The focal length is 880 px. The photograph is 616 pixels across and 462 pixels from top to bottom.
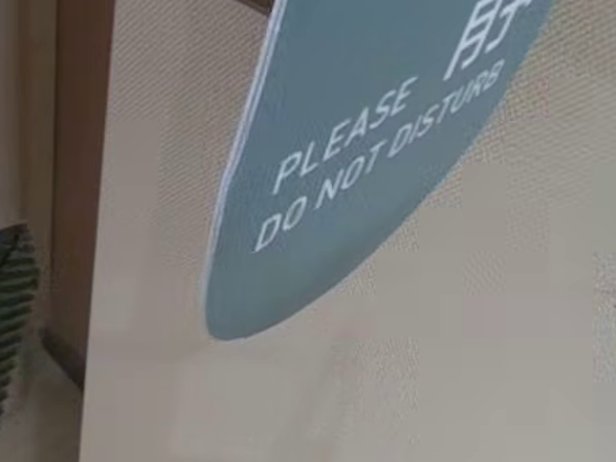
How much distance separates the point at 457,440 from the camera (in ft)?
0.958

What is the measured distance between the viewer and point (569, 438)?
0.264 metres

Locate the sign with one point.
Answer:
(407,87)

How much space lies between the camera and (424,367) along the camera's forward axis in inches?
10.99

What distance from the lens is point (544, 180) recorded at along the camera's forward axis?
0.219 metres

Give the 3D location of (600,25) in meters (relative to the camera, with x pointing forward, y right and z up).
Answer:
(0.194, 0.061, 0.043)

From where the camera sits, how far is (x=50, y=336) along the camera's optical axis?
3.463 feet

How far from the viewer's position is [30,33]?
684 millimetres

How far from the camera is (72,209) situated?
0.879m

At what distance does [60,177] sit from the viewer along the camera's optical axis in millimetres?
851
